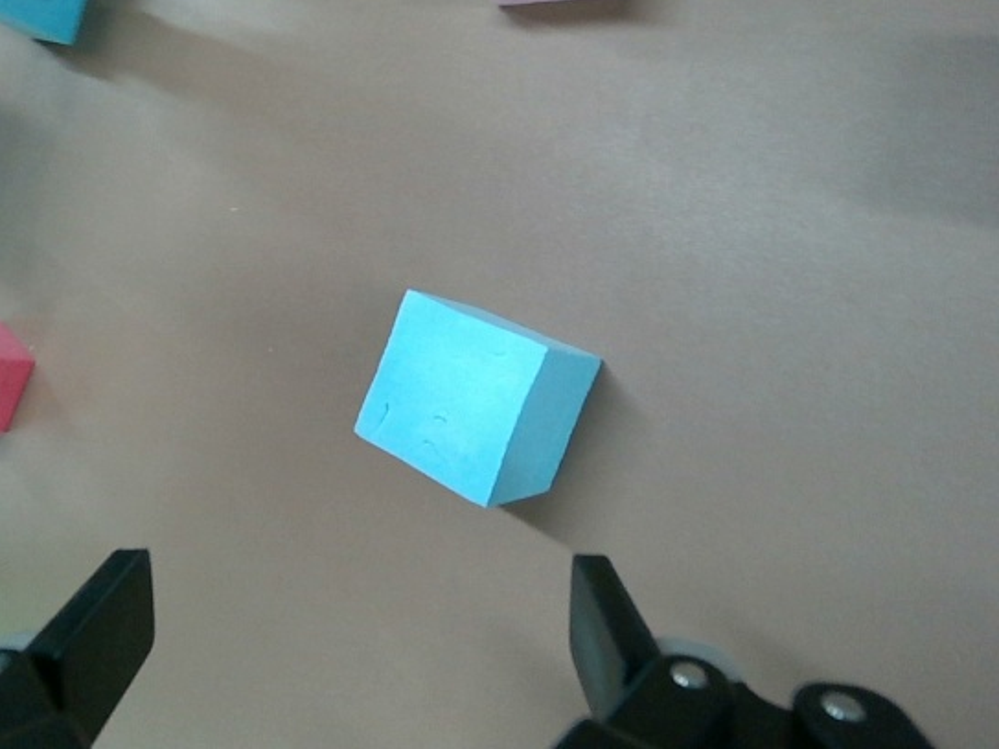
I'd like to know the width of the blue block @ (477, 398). About 8.2 cm across.
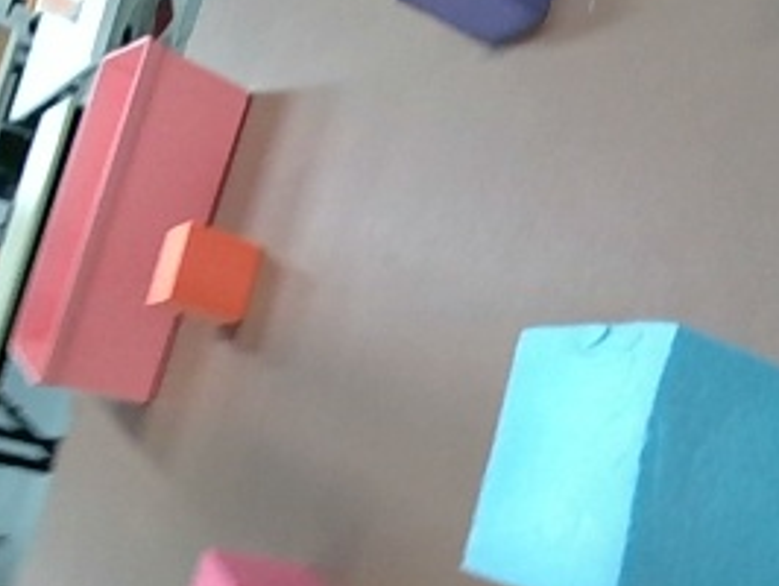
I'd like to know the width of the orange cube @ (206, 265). About 8.0 cm across.
